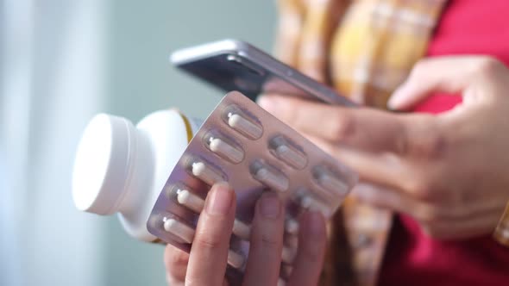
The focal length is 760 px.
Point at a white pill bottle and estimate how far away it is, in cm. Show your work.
Pixel: (128, 164)
Opposite edges: (88, 211), (176, 111)
Span in the image = √((176 - 88)² + (211 - 111)²) = 133 px
True span ≈ 6.4 cm
Depth = focal length × true span / span in the image = 760 × 6.4 / 133 = 36.6 cm
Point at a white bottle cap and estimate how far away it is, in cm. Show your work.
Pixel: (103, 164)
Opposite edges: (92, 212), (115, 116)
Span in the image = √((115 - 92)² + (212 - 116)²) = 99 px
True span ≈ 4.7 cm
Depth = focal length × true span / span in the image = 760 × 4.7 / 99 = 36.1 cm
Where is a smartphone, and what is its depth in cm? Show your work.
Pixel: (249, 72)
Opposite edges: (172, 53), (355, 103)
Span in the image = √((355 - 172)² + (103 - 53)²) = 190 px
True span ≈ 10.6 cm
Depth = focal length × true span / span in the image = 760 × 10.6 / 190 = 42.4 cm
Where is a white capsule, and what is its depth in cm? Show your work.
Pixel: (244, 126)
Opposite edges: (228, 116), (260, 135)
Span in the image = √((260 - 228)² + (135 - 116)²) = 37 px
True span ≈ 1.7 cm
Depth = focal length × true span / span in the image = 760 × 1.7 / 37 = 34.9 cm
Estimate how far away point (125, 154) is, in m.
0.36
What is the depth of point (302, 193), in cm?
38.9
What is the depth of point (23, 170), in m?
0.56
